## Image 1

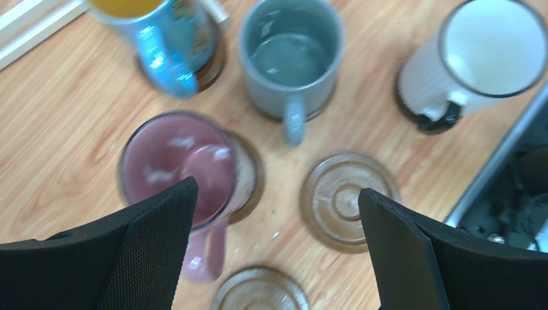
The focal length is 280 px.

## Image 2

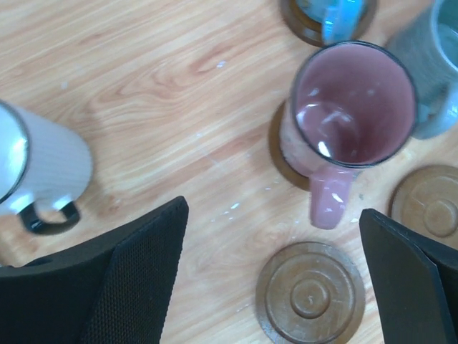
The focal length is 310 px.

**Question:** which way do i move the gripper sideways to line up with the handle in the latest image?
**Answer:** right

